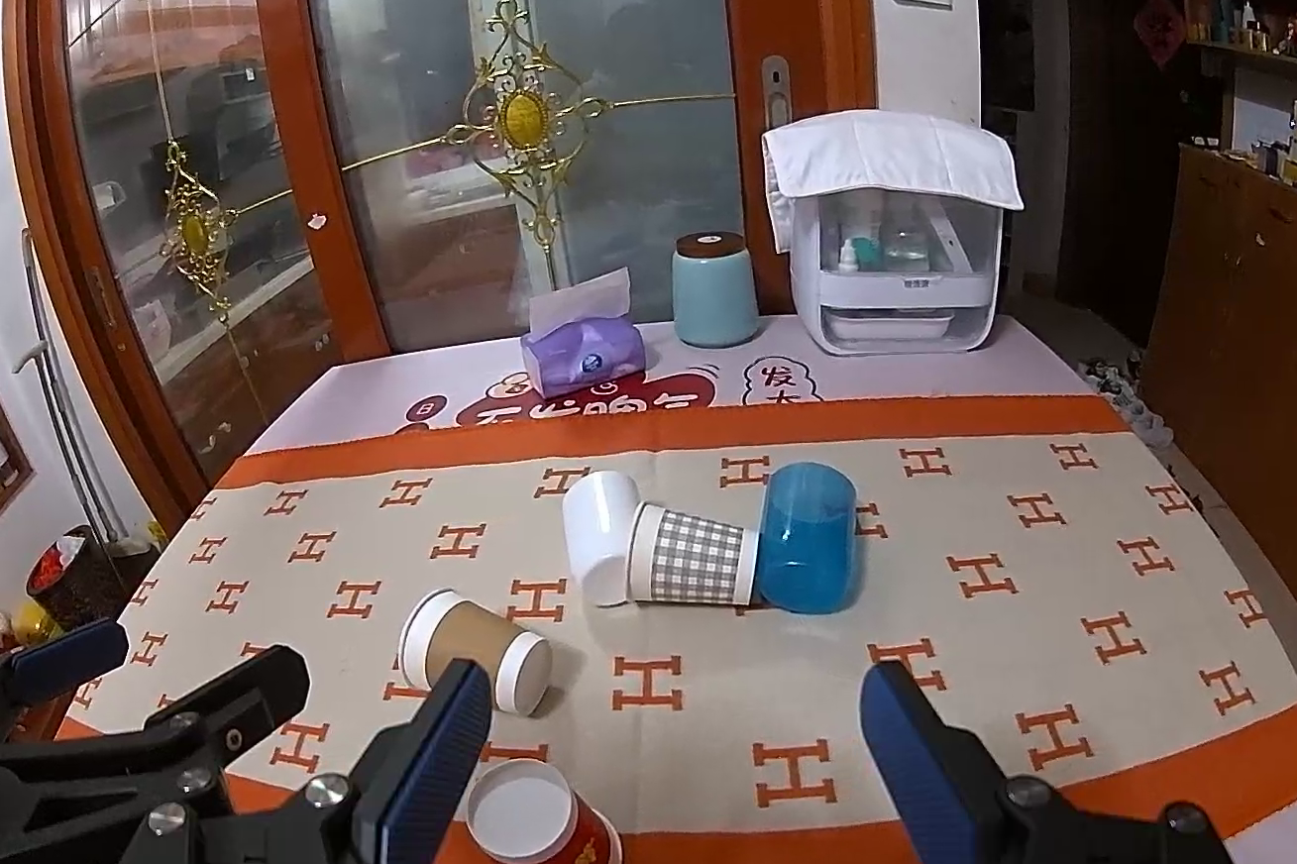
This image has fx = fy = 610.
> Assuming they are the same real size, which would fill less of this camera's frame, the red paper cup located at x=561, y=854 or the purple tissue pack?
The purple tissue pack
> Under the convention that brightness falls off with distance from the lens in a depth image, which object shows up more dimly, the purple tissue pack or the red paper cup located at x=561, y=854?
The purple tissue pack
